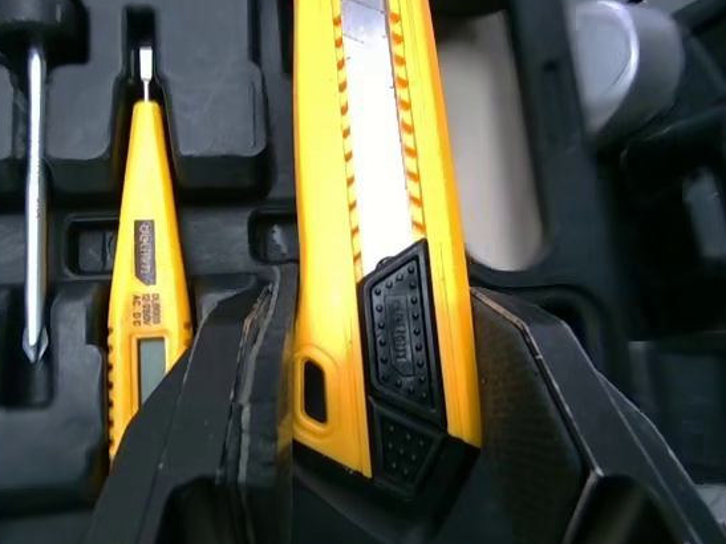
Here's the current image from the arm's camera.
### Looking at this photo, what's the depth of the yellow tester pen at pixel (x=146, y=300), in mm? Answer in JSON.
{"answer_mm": 108}

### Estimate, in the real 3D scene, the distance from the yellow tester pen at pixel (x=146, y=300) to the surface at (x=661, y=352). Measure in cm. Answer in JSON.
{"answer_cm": 11.9}

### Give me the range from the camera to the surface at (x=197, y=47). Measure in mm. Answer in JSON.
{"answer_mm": 124}

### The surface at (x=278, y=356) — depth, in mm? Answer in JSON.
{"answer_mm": 70}

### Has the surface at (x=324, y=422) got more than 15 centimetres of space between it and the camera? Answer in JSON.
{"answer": false}

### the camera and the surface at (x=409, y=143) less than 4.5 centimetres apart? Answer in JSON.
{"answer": false}

